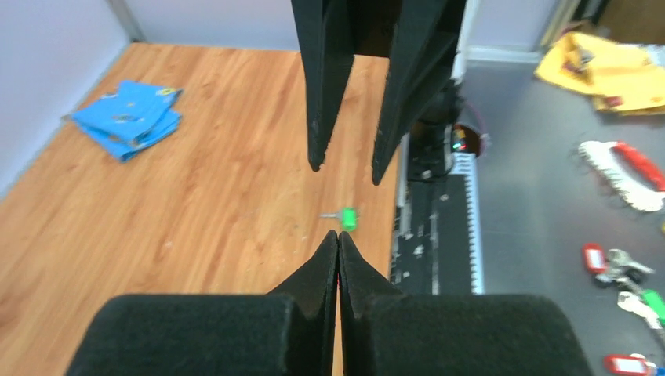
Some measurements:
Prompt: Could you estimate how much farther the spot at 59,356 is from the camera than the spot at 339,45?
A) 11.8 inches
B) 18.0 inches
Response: A

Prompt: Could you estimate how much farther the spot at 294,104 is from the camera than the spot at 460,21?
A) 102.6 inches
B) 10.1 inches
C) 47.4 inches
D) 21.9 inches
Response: D

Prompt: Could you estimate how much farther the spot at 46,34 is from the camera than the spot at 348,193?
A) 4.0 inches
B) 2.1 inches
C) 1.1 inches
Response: A

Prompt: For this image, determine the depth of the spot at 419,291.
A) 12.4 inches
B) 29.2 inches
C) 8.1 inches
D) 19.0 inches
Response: D

